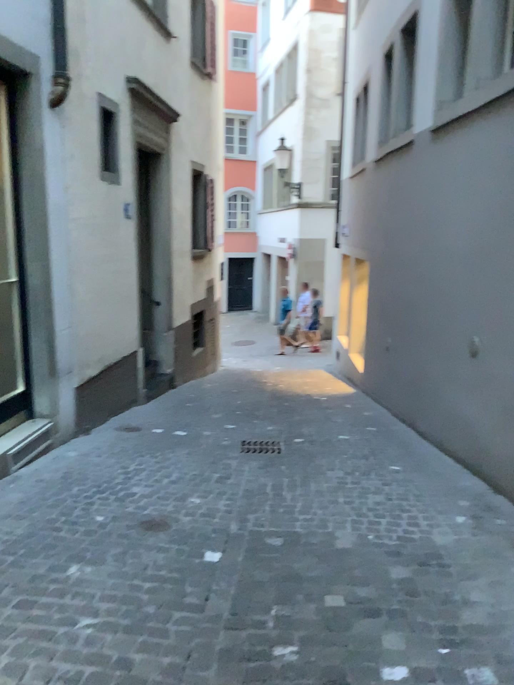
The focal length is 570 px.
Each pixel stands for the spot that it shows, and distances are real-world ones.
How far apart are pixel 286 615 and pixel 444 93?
4.22 meters

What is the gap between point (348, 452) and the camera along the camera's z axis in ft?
16.2

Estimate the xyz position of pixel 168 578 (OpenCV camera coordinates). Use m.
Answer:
(-0.41, 1.14, 2.66)

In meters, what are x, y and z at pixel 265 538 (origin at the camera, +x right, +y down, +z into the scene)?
(0.05, 1.13, 3.16)

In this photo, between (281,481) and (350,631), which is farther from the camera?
(281,481)

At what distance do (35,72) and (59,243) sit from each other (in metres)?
1.27

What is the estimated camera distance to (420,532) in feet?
10.7

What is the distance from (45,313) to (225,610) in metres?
2.95

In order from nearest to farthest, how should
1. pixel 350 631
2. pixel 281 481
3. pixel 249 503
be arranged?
pixel 350 631 → pixel 249 503 → pixel 281 481

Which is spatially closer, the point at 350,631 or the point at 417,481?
the point at 350,631

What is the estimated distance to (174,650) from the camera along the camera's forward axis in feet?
6.98

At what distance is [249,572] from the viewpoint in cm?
275

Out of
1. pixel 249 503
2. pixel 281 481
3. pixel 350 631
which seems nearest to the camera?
pixel 350 631

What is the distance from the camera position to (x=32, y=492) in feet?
11.9

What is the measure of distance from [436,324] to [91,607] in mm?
3693

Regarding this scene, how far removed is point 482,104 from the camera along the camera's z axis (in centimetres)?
416

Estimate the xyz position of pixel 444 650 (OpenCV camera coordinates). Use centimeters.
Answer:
(71, 119, 214)

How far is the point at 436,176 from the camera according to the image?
4.98 m

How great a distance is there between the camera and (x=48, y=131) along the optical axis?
14.4 feet

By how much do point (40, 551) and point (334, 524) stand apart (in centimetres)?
164

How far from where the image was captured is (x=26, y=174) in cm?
427

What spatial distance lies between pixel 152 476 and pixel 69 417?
1.16m
